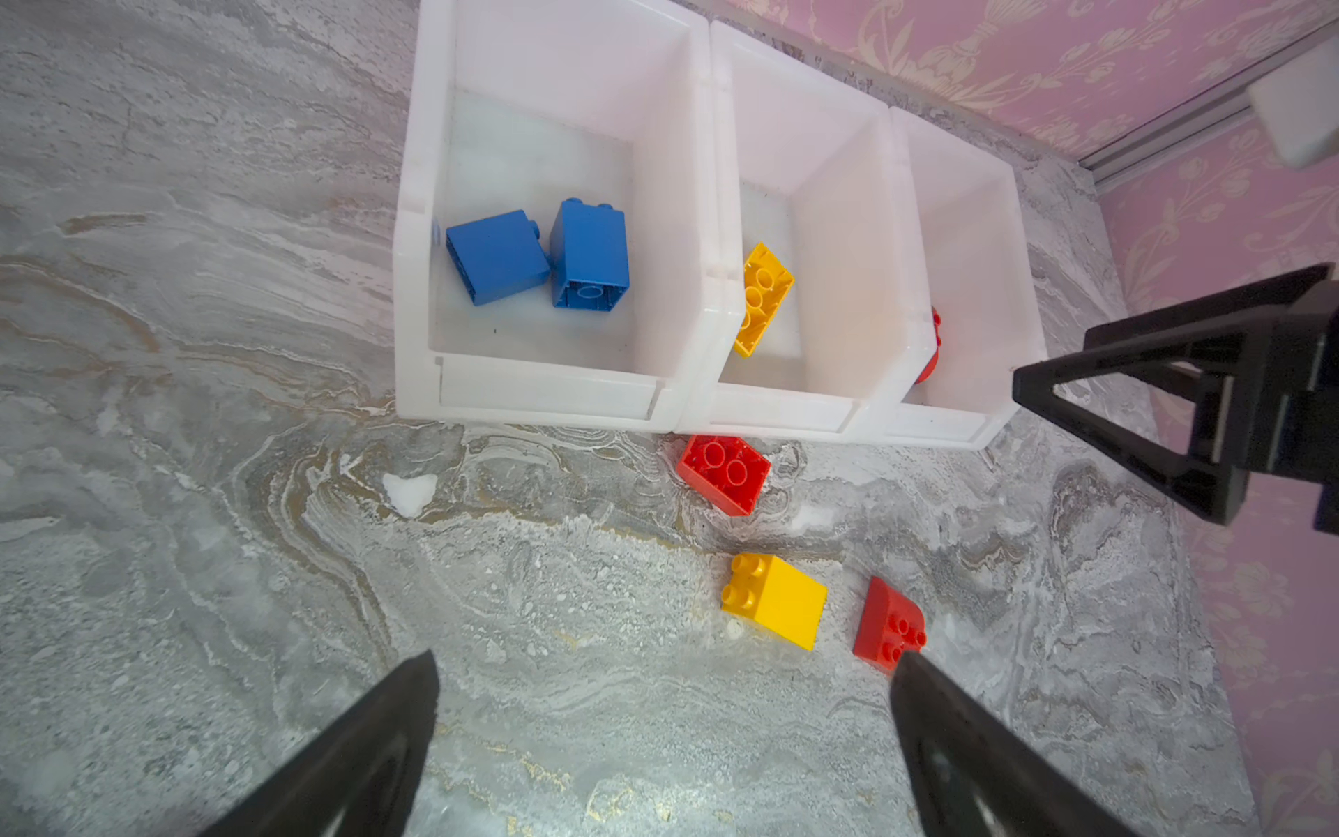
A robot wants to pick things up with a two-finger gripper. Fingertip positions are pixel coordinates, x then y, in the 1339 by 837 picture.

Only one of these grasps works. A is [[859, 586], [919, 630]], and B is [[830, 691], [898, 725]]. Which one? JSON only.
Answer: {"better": "A", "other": "misses"}

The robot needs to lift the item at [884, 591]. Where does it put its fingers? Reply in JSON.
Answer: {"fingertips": [[856, 610], [913, 647]]}

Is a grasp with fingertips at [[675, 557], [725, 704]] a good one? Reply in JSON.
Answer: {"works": false, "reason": "misses"}

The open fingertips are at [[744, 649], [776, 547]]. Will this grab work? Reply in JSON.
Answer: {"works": true}

